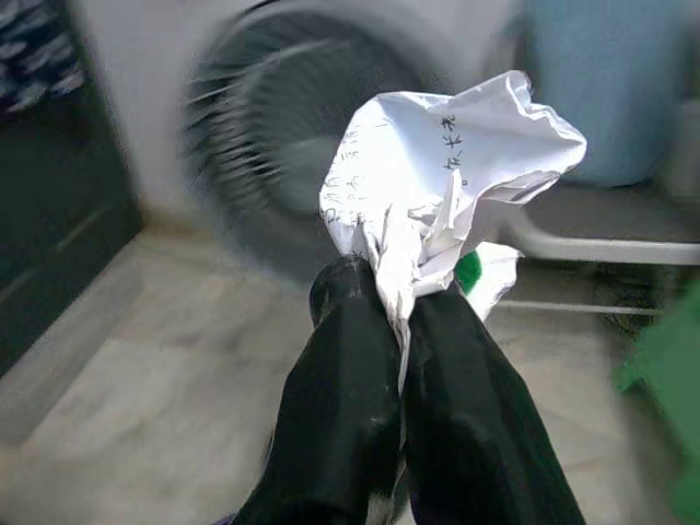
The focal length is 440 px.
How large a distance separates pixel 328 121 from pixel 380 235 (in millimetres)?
283

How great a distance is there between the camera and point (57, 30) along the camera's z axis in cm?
90.3

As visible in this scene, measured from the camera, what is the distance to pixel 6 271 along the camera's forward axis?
95.4cm

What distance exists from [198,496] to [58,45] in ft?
3.073

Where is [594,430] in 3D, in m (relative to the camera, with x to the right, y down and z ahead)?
(0.490, 0.344, 0.875)

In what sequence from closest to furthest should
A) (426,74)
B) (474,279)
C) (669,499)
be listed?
(474,279)
(426,74)
(669,499)

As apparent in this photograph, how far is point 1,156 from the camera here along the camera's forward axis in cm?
92.9

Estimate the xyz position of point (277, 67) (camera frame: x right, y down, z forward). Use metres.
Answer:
(-0.056, -0.149, 0.342)

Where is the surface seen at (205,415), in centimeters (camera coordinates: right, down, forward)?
(-29.8, 32.4, 90.7)

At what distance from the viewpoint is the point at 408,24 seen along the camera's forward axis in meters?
0.311

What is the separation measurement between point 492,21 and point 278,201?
0.816 m

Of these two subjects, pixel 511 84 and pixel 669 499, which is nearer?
pixel 511 84

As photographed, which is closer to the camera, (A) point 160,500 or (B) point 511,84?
(B) point 511,84

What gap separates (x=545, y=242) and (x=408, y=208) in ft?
2.503

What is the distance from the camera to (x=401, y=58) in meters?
0.323

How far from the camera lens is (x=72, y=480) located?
2.694 feet

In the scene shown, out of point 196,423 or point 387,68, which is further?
point 196,423

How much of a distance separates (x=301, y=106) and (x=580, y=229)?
0.646 m

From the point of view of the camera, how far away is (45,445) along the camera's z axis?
86.2 centimetres

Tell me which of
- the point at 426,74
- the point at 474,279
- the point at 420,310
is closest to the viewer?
the point at 420,310

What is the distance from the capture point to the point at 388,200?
0.102 meters

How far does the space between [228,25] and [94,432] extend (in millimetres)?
867

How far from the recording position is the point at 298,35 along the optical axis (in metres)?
0.329
